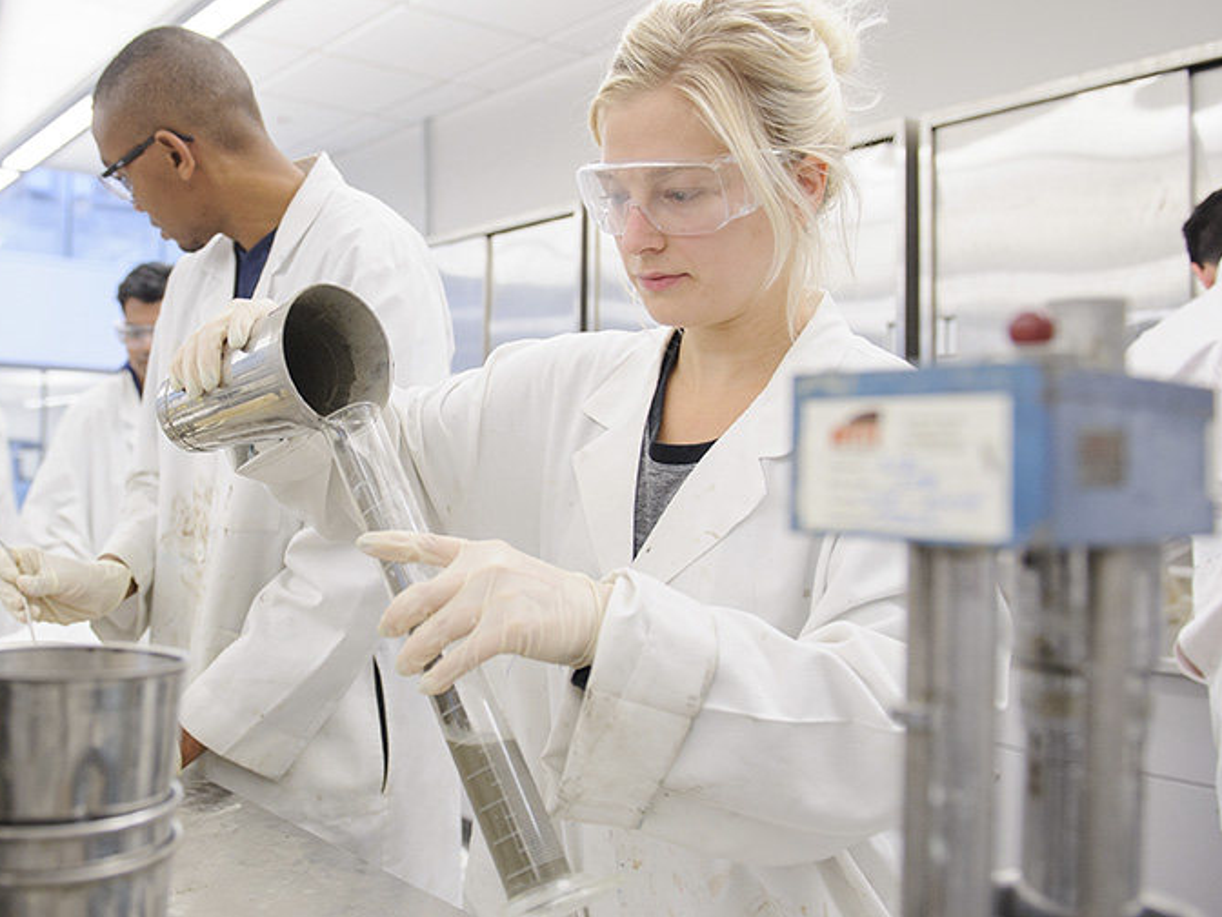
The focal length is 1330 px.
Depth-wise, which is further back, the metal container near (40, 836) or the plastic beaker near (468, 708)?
The plastic beaker, I'd say.
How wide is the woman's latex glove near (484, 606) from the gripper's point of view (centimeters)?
About 11.4 centimeters across.
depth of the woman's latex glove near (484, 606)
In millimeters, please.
Roughly 958 millimeters from the viewpoint.
